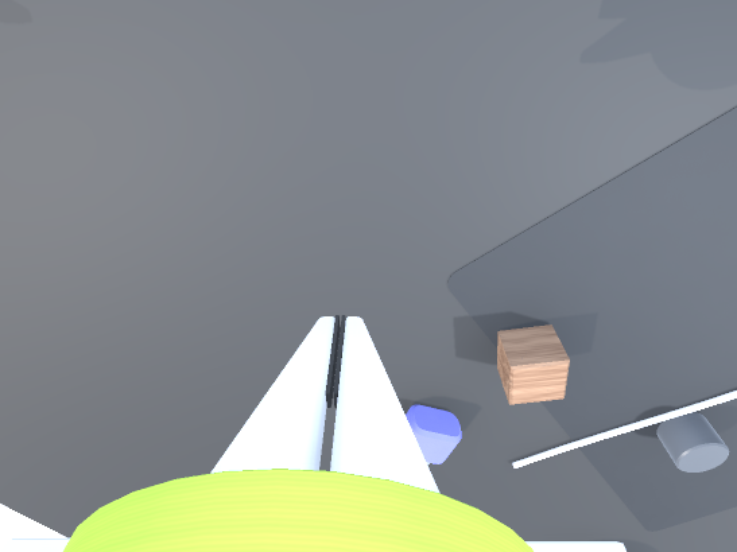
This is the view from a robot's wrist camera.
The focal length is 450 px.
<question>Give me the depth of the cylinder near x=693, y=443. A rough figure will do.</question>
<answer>300 millimetres</answer>
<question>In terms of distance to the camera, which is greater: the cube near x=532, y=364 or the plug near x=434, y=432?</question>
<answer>the plug</answer>
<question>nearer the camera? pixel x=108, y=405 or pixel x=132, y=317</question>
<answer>pixel x=132, y=317</answer>
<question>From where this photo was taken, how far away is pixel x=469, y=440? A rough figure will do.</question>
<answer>337 millimetres</answer>
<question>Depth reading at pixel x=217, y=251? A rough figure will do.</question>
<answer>241 millimetres</answer>
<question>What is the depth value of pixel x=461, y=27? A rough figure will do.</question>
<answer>181 millimetres</answer>
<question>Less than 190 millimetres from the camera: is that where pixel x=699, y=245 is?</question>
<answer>no</answer>
